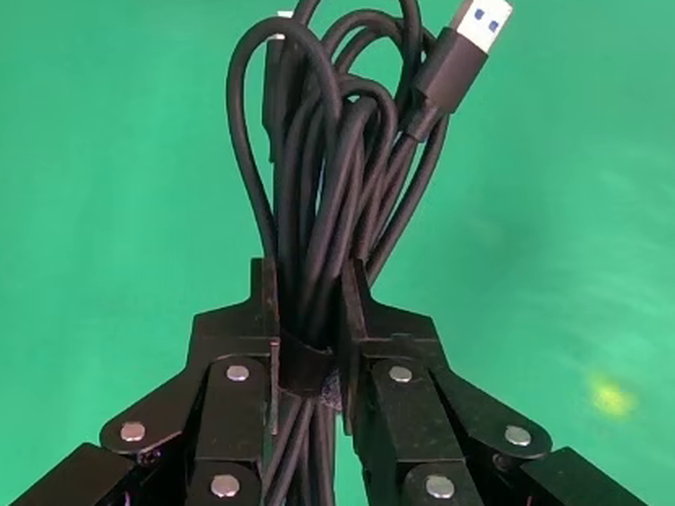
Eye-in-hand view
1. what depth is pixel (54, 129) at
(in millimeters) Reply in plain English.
The estimated depth of pixel (54, 129) from the camera is 256 millimeters.
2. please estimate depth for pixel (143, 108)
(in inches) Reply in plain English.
Looking through the camera, pixel (143, 108) is about 9.9 inches away.
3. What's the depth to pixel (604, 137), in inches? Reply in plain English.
Pixel (604, 137) sits 9.4 inches from the camera.
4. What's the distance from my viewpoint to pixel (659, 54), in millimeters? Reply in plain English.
The distance between the lens and pixel (659, 54) is 233 millimeters.
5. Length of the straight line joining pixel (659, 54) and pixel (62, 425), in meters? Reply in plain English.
From pixel (659, 54) to pixel (62, 425) it is 0.250 meters.
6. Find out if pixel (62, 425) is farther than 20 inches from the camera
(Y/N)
N.
